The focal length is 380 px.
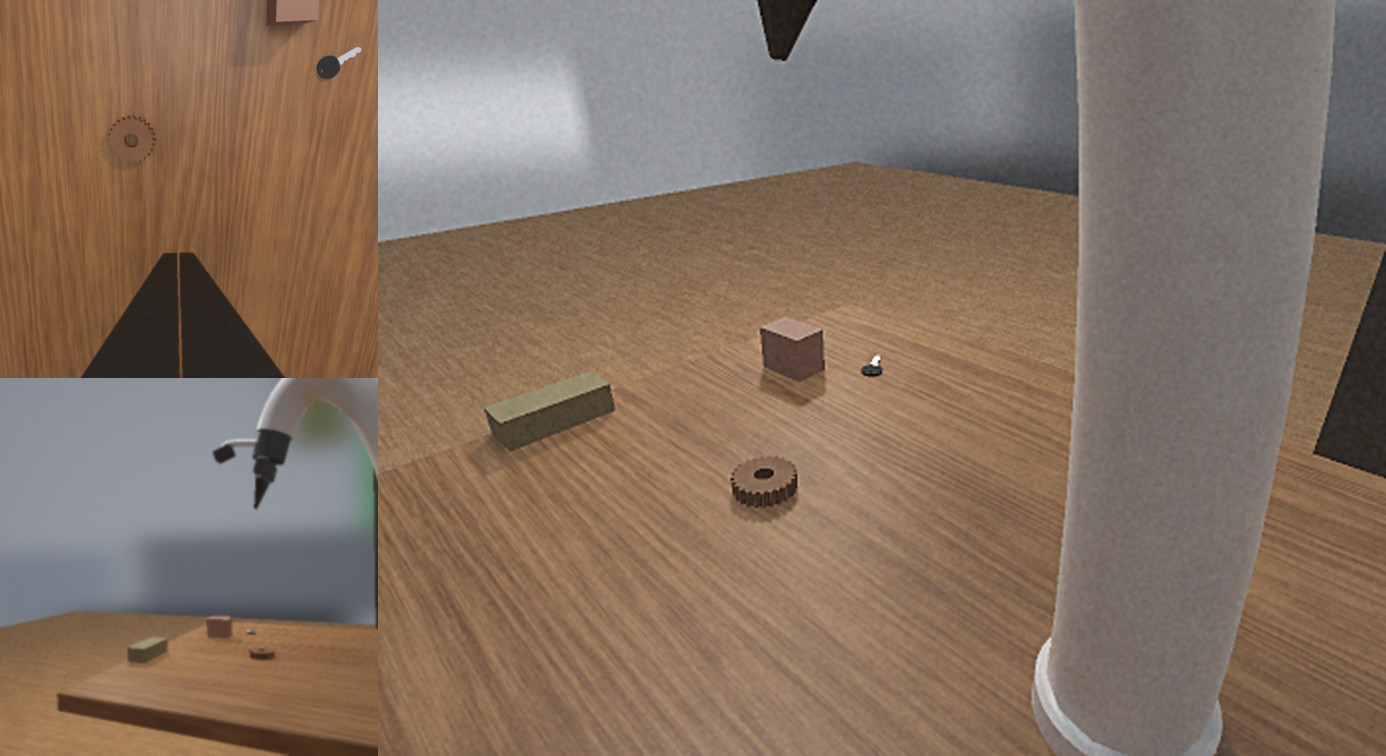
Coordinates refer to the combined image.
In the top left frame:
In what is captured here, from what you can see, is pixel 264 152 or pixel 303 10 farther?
pixel 264 152

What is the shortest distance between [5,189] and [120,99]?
0.568ft

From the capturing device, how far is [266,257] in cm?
46.6

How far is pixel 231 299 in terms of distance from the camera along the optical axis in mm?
486

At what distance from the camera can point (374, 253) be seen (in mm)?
463

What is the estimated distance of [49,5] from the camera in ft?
1.23

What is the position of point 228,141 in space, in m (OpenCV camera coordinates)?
(0.044, -0.052, 0.419)

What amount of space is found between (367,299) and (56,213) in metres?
0.40

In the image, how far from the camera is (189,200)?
44.3cm

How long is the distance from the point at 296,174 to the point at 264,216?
6.2 centimetres

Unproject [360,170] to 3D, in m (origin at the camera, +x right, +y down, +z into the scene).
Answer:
(0.193, -0.021, 0.429)

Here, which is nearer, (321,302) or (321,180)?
(321,180)

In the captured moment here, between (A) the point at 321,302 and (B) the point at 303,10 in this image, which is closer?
(B) the point at 303,10

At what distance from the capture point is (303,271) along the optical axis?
1.548 feet

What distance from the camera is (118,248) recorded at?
46.3 cm

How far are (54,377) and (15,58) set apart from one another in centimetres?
42.0

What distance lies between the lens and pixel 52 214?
449 millimetres
